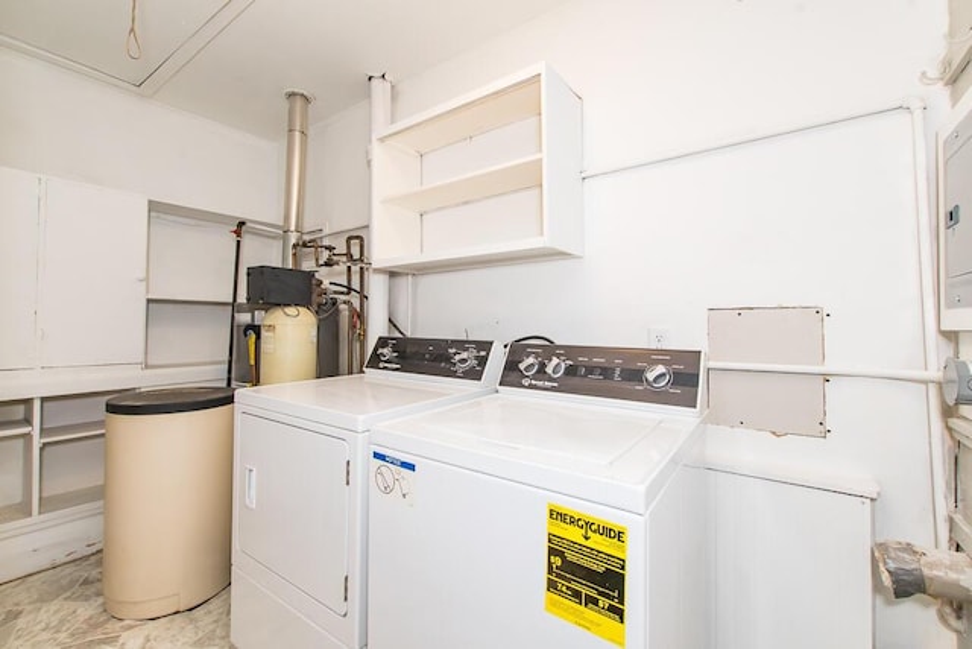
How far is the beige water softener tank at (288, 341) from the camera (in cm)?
208.0
